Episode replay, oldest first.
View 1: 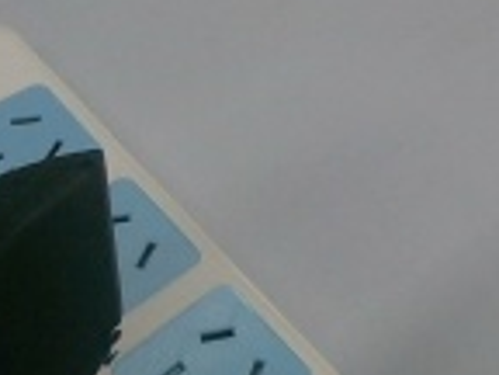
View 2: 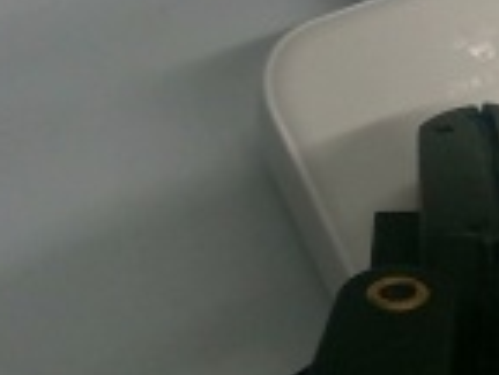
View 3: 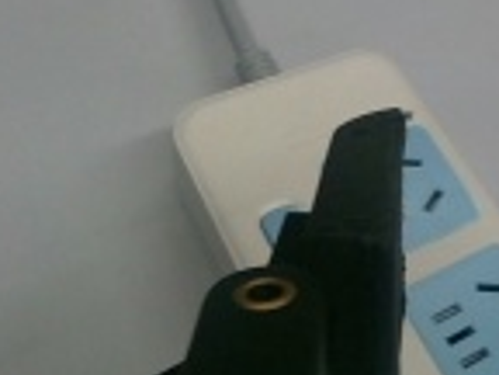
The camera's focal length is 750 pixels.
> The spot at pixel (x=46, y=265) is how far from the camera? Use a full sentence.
From the viewpoint of this photo, the spot at pixel (x=46, y=265) is 8.9in away.
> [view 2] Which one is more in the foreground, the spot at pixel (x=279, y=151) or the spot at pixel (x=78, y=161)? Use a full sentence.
Between the spot at pixel (x=279, y=151) and the spot at pixel (x=78, y=161), the one closer to the camera is the spot at pixel (x=279, y=151).
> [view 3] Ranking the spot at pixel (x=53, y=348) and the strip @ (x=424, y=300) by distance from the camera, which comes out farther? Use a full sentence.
Of the two, the spot at pixel (x=53, y=348) and the strip @ (x=424, y=300), the farther is the spot at pixel (x=53, y=348).
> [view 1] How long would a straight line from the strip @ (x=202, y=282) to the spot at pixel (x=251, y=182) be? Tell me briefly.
Straight-line distance, the strip @ (x=202, y=282) to the spot at pixel (x=251, y=182): 2.4in.
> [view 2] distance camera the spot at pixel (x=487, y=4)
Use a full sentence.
The range from the camera to the spot at pixel (x=487, y=4) is 4.6in.
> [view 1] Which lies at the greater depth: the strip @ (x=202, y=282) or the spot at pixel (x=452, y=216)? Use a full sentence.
Of the strip @ (x=202, y=282) and the spot at pixel (x=452, y=216), the camera is farther from the spot at pixel (x=452, y=216).
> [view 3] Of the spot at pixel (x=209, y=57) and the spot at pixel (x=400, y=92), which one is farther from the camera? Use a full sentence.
Between the spot at pixel (x=400, y=92) and the spot at pixel (x=209, y=57), the greater distance from the camera belongs to the spot at pixel (x=209, y=57).
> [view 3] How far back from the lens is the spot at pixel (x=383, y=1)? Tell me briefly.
The depth at the spot at pixel (x=383, y=1) is 11.0in.
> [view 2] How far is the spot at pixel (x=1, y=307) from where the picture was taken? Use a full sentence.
The spot at pixel (x=1, y=307) appears at a camera distance of 5.4in.
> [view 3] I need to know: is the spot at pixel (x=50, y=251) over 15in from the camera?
no
